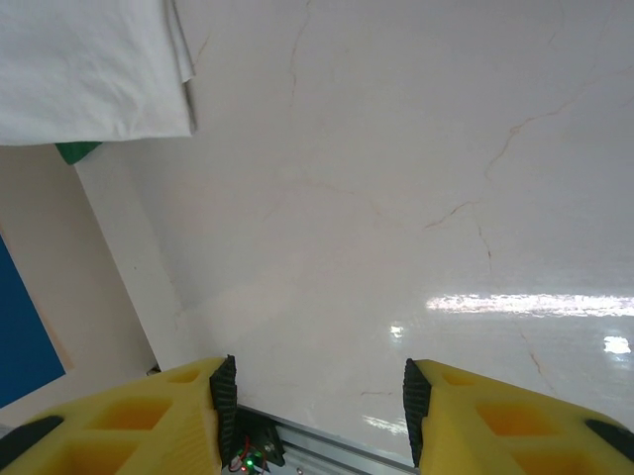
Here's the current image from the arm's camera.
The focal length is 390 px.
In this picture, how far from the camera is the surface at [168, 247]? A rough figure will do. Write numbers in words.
five hundred thirty-five millimetres

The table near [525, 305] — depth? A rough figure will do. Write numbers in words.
two hundred thirty-seven millimetres

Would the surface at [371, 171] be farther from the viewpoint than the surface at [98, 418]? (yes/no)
yes

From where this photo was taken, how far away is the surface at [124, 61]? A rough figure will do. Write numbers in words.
four hundred millimetres

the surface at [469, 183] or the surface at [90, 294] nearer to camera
the surface at [469, 183]

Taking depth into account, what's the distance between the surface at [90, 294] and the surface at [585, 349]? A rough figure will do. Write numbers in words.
seven hundred eighty millimetres

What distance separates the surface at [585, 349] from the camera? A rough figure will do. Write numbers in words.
two hundred twenty-three millimetres

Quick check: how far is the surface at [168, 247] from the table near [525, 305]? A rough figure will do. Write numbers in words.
four hundred forty-five millimetres

